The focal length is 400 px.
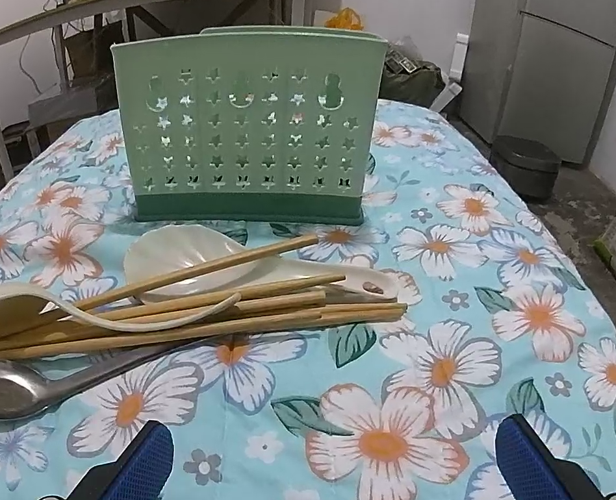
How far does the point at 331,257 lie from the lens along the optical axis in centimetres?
26.4

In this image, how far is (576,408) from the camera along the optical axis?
171 mm

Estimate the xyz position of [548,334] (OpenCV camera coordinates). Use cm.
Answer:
(15.0, 4.8, 21.5)

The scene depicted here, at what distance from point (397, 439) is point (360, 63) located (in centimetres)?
22.1

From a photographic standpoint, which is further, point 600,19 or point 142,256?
point 600,19

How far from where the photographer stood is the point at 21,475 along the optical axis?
13.0 cm

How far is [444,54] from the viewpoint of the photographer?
2.07 metres

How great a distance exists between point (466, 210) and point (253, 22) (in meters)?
1.83

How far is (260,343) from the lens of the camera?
20.6 cm

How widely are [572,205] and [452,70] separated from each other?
1.03 metres

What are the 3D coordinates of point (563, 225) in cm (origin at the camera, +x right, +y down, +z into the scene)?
(96.9, -12.9, 131.7)

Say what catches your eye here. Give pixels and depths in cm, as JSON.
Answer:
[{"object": "stainless steel spoon", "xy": [11, 389], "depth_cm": 16.7}, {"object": "pale green perforated utensil holder", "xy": [245, 143], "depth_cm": 27.4}]

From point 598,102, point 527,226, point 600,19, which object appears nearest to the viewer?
point 527,226

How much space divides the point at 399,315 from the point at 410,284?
29 mm

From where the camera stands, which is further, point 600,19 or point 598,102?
point 598,102

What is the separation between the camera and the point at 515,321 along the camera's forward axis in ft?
0.74

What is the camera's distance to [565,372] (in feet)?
0.63

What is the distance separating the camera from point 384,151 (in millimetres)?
387
